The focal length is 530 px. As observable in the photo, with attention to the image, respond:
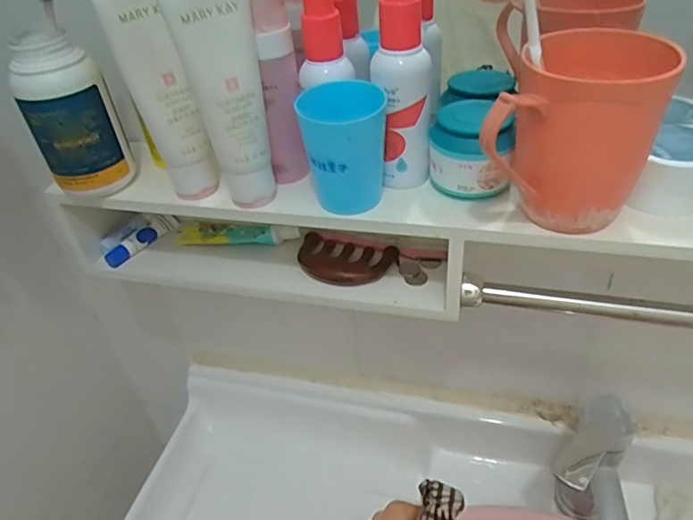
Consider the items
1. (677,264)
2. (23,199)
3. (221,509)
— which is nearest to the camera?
(677,264)

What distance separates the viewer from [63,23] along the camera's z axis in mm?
392

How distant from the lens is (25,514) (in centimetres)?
69.1

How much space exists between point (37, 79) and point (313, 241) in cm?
25.7

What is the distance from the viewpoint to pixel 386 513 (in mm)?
442

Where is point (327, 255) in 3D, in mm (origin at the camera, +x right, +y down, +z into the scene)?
(-18, -5, 496)

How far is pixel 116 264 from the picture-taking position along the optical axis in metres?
0.52

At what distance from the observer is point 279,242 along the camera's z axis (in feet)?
1.69

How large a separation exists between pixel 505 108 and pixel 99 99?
11.92 inches

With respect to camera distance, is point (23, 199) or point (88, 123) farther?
point (23, 199)

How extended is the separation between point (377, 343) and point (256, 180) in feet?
1.03

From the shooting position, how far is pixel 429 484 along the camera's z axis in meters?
0.45

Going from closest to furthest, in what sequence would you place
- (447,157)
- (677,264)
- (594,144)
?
(594,144)
(447,157)
(677,264)

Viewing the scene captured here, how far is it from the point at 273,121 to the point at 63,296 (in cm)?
45.2

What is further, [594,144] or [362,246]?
[362,246]

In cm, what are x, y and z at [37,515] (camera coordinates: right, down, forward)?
(-41.4, 34.2, 70.9)

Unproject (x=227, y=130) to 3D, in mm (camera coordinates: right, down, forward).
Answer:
(-85, -93, 380)

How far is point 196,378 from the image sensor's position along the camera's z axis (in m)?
0.72

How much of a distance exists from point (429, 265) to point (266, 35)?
0.23 m

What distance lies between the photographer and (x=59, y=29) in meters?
0.39

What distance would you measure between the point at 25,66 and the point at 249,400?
0.47 metres

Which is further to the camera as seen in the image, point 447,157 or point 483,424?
point 483,424

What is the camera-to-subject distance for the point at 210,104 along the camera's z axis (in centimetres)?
37.3
